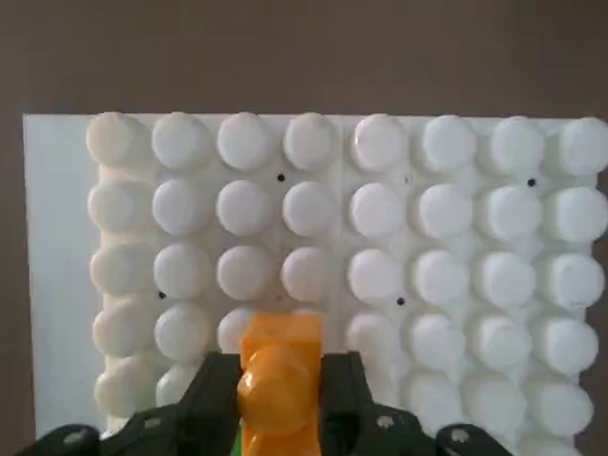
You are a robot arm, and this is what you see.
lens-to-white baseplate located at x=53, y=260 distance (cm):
23
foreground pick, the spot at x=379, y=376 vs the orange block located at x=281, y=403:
orange block located at x=281, y=403
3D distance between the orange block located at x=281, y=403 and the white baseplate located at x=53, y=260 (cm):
18
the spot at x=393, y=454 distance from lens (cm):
9
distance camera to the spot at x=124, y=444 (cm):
9
